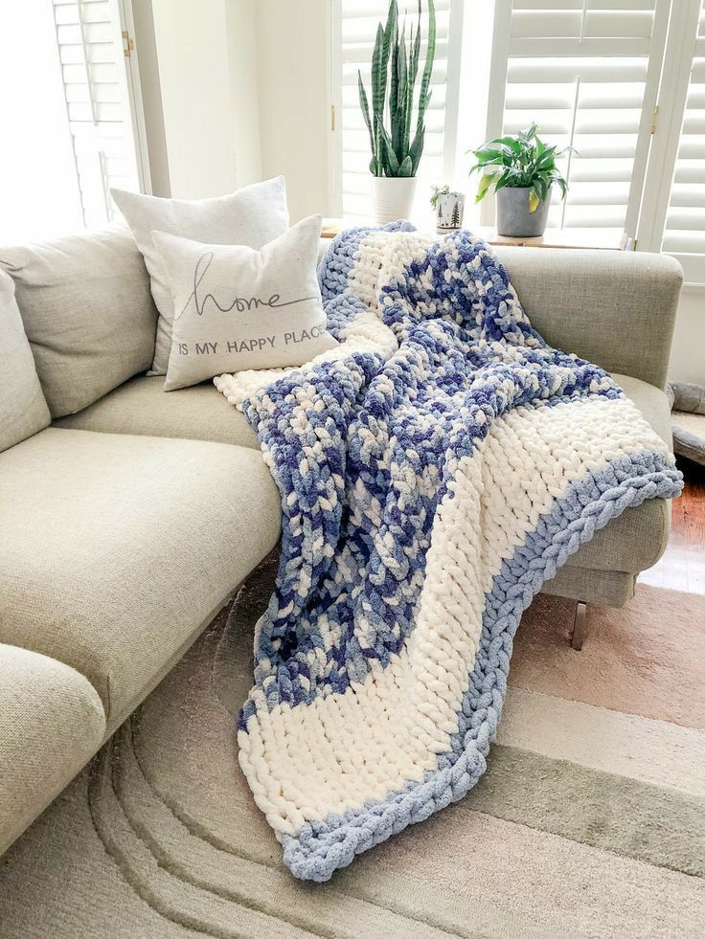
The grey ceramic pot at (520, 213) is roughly 0.5 ft across.
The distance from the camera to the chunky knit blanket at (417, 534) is 6.9 ft.
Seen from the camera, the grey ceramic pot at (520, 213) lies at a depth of 9.9 ft.
